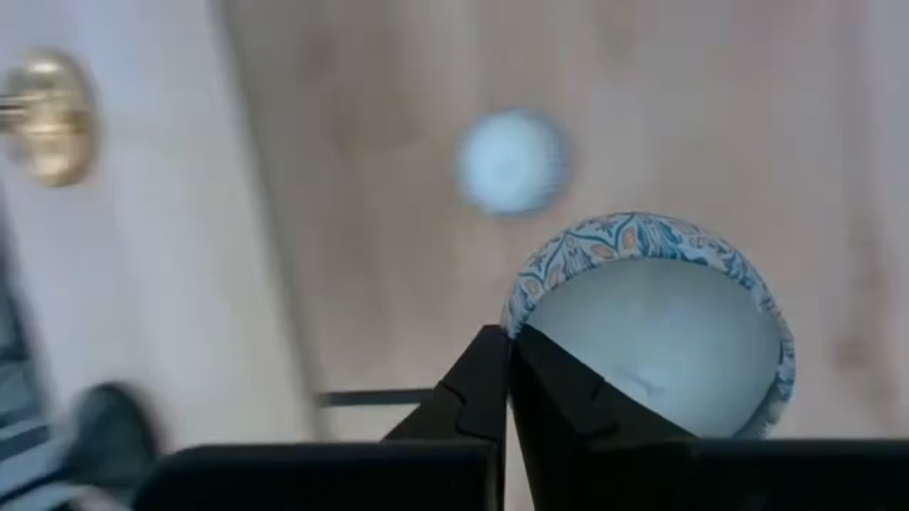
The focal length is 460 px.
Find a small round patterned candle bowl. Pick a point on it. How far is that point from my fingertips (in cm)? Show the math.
Where the fingertips would meet: at (501, 340), depth ≈ 11.0 cm
Small round patterned candle bowl: at (639, 290), depth ≈ 10.8 cm
Forward = object depth − fingertip depth = 10.8 − 11.0 = -0.2 cm
Right of the fingertips ≈ 3.2 cm
Down from the fingertips ≈ -1.2 cm
Distance = √(forward² + right² + down²) = √((-0.2)² + 3.2² + (-1.2)²) = 3.4 cm
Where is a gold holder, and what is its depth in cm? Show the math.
Position in the image: (46, 104)
Edge pixels: (47, 50), (47, 185)
Size in the image = 185 − 50 = 135 px
True size ≈ 6.6 cm
Distance = focal length × true size ÷ size in the image = 460 × 6.6 ÷ 135 = 22.5 cm
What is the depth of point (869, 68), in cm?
22.1
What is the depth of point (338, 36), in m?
0.328
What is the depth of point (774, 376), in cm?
10.8
